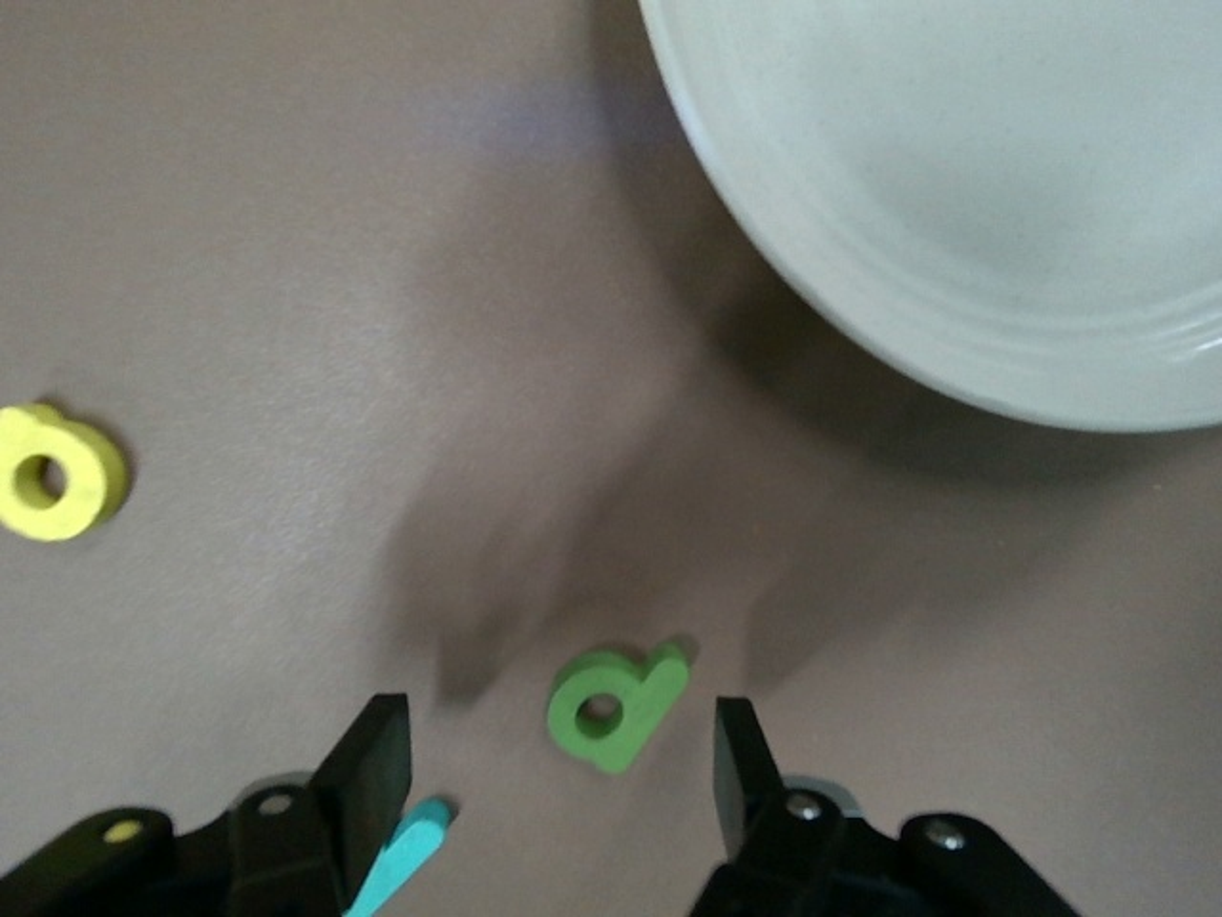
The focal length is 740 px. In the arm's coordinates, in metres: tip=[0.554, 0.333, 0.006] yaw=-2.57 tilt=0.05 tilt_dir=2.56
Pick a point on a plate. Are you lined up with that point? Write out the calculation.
Plate: at (982, 182)
Spot straight below the gripper: (567, 719)
Error right in the image ≈ 0.089 m
Error up in the image ≈ 0.115 m
Image right, in the arm's axes = (cos(yaw), sin(yaw)) = (cos(-2.57), sin(-2.57)) = (-0.841, -0.541)
Image up, in the arm's axes = (-sin(yaw), cos(yaw)) = (0.541, -0.841)
Move = error right * image right + error up * image up = 0.089 * (-0.841, -0.541) + 0.115 * (0.541, -0.841) = (-0.013, -0.145) m
New position = tip + move = (0.554, 0.333) + (-0.013, -0.145) = (0.541, 0.188) m
Length of the move = sqrt((-0.013)^2 + (-0.145)^2) = 0.146 m
Lined up (within 0.02 m)? 0.146 >= 0.02, so no
